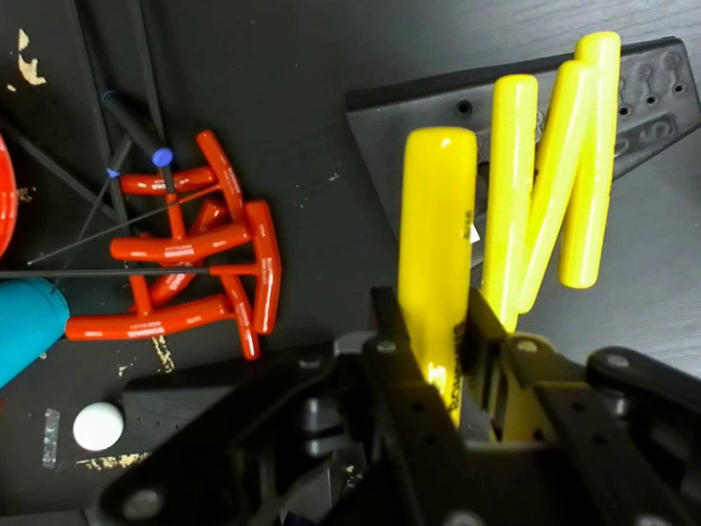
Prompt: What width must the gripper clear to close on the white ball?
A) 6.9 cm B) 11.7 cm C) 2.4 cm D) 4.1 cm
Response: D) 4.1 cm

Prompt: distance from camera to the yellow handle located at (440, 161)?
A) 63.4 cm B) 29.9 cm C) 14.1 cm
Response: C) 14.1 cm

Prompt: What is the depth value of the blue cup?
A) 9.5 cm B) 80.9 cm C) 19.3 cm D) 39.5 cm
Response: D) 39.5 cm

